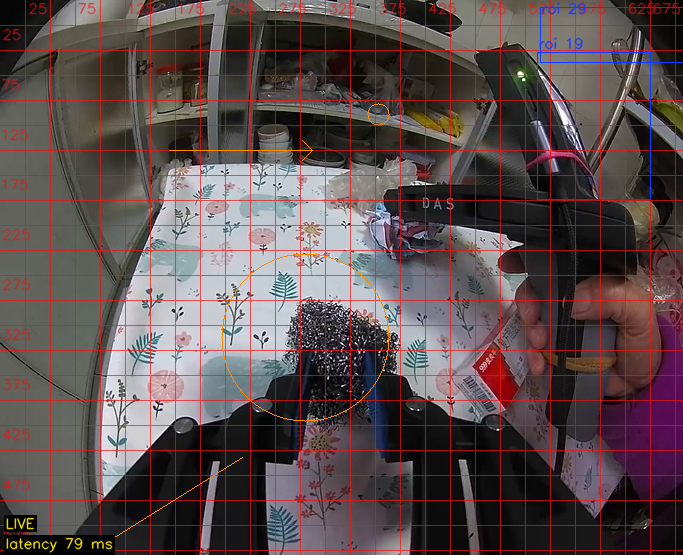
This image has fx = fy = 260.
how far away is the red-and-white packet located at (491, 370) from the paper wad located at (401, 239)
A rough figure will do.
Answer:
12 centimeters
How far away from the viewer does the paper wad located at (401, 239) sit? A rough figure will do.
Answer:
20 centimeters
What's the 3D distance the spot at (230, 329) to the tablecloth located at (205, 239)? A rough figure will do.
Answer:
9 centimeters
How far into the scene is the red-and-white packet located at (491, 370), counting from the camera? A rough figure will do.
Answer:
15 centimeters
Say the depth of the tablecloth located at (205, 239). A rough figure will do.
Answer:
19 centimeters
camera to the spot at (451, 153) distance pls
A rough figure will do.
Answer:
89 centimeters
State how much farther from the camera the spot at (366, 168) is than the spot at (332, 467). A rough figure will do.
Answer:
12 centimeters
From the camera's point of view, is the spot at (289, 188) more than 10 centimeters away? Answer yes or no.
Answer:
yes
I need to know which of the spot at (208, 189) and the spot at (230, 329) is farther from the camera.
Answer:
the spot at (208, 189)
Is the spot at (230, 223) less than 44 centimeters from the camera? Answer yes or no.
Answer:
yes
